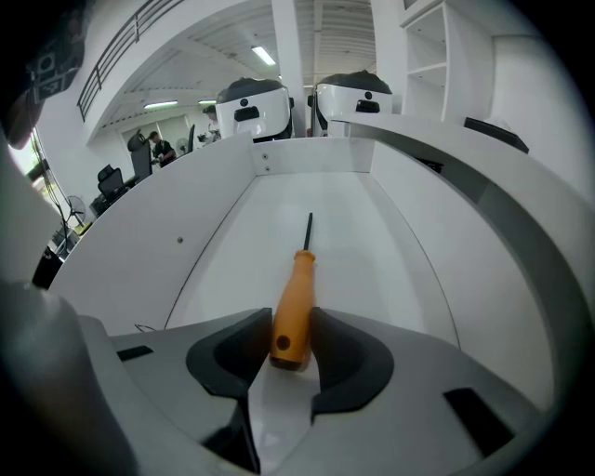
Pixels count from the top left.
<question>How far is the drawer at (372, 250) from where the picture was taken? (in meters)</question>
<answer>~0.153 meters</answer>
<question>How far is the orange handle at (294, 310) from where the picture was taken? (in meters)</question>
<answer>~0.101 meters</answer>
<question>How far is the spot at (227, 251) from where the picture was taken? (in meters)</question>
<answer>~0.178 meters</answer>
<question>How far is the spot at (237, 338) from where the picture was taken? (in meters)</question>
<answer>~0.062 meters</answer>
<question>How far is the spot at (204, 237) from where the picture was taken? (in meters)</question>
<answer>~0.186 meters</answer>
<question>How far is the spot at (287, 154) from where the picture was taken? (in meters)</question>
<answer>~0.312 meters</answer>
